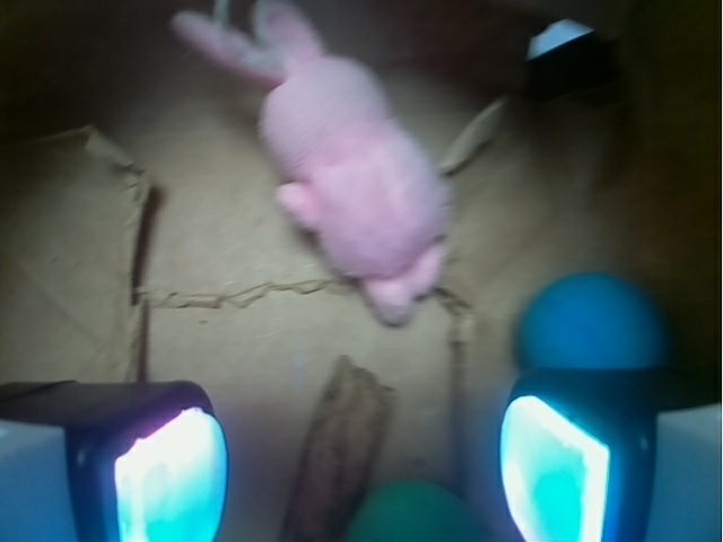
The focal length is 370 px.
Input: distance from the surface at [601, 346] to the surface at [453, 429] in m?
Output: 0.05 m.
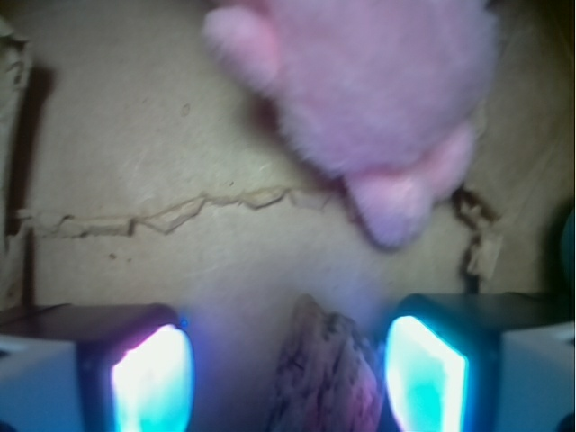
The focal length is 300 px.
Input: distance from the surface at [186, 271] to the surface at [131, 161] in m?
Output: 0.03 m.
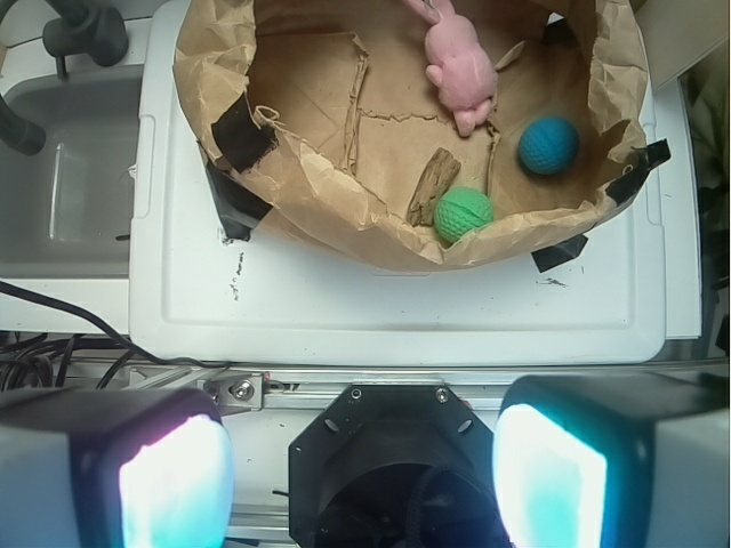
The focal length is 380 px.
Input: distance from the surface at [61, 200] to the surface at [565, 145] in m?
Output: 0.40 m.
